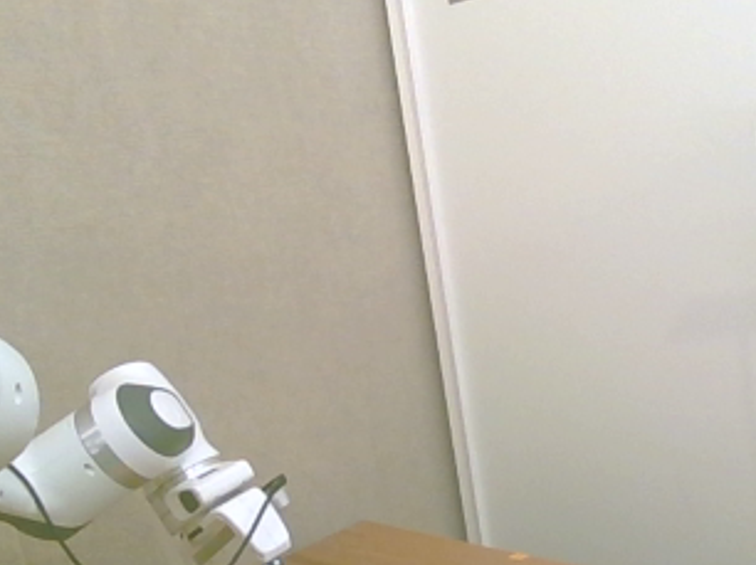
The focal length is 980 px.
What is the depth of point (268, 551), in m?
0.947
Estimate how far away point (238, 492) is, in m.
0.967
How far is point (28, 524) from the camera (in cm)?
90.1
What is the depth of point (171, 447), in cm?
92.7
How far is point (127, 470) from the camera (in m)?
0.909
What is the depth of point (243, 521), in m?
0.945
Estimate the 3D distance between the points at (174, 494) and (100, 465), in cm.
9.6
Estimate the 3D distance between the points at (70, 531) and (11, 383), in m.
0.280
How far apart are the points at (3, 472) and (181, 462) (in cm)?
17.2
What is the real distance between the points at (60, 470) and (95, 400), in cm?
7.0
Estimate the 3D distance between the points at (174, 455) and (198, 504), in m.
0.056
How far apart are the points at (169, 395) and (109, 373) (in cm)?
7.9
